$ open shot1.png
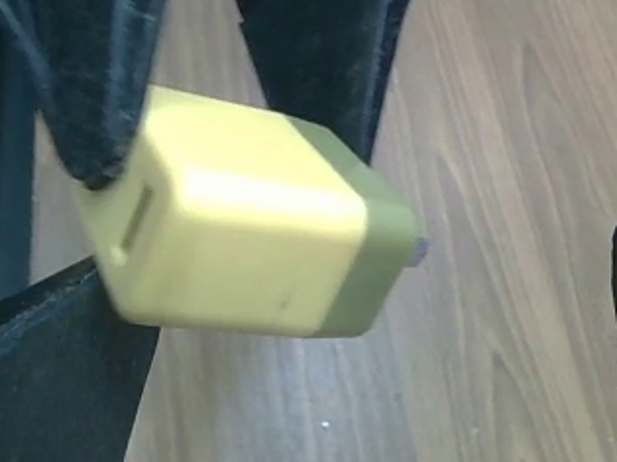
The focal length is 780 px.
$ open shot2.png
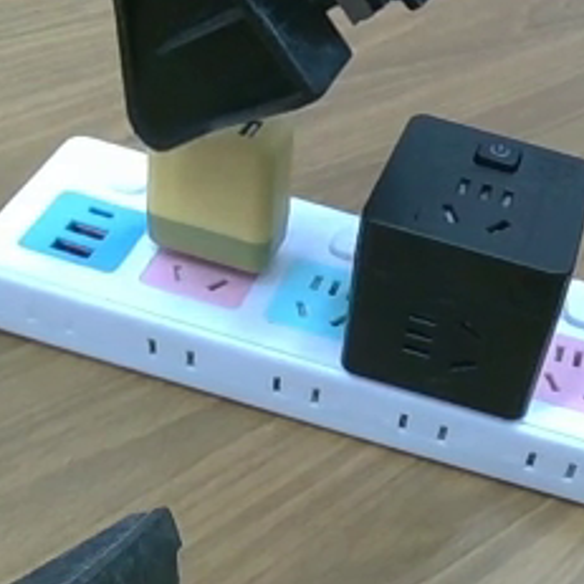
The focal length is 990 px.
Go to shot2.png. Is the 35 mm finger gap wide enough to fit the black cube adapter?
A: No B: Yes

A: No

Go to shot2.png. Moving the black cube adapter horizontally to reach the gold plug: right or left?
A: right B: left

B: left

